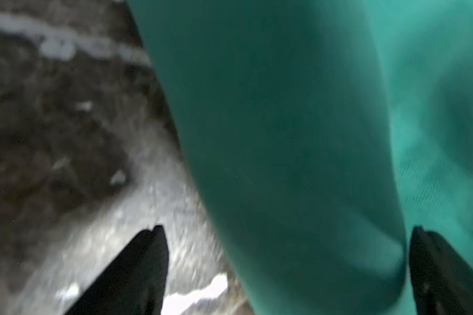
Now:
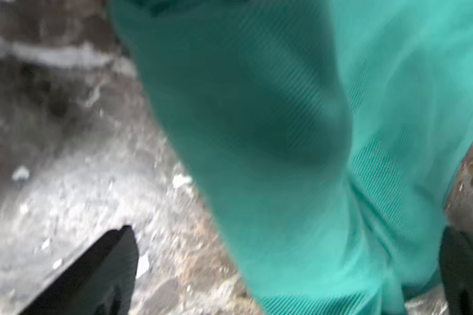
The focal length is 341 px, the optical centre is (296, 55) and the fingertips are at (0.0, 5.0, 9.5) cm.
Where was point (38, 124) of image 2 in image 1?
[136, 126]
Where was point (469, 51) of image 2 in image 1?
out of view
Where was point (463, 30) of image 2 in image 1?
out of view
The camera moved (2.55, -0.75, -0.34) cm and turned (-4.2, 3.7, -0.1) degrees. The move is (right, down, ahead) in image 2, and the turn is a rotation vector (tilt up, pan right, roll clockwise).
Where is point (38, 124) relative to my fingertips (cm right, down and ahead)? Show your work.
Same point in image 1: (136, 126)
Lens distortion: small
With the camera's turn undone = (136, 126) rotated by (4.2, -3.7, 0.1) degrees = (110, 102)
Parallax in x = 110 - 38 = 72 px
Pixels from centre = 110 - 296 = -186 px
Depth = (focal length * move right - pixels from centre * move ahead) / parallax = (341 * 2.55 - (-186) * (-0.34)) / 72 = (869.55 - 63.24) / 72 = 806.31 / 72 = 11.2 cm
Right of the camera: about -8.5 cm
Down from the camera: about 2.1 cm
Offset = (right, down, depth) - fingertips = (-8.5, 2.1, 11.2) - (0.0, 5.0, 9.5) = (-8.5, -2.9, 1.7) cm
Is that point where the fingertips would close? no
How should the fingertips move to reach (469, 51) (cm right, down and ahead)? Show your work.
Same point in image 1: out of view, so can't triangulate
Depth: about 25.3 cm
Right of the camera = (x - centre x) * depth / focal length = (469 - 296) * 25.3 / 341 = 12.8 cm
Down from the camera = (y - centre y) * depth / focal length = (51 - 55) * 25.3 / 341 = -0.3 cm
Offset = (right, down, depth) - fingertips = (12.8, -0.3, 25.3) - (0.0, 5.0, 9.5) = (12.8, -5.3, 15.8) cm
Is that point where the fingertips would close? no
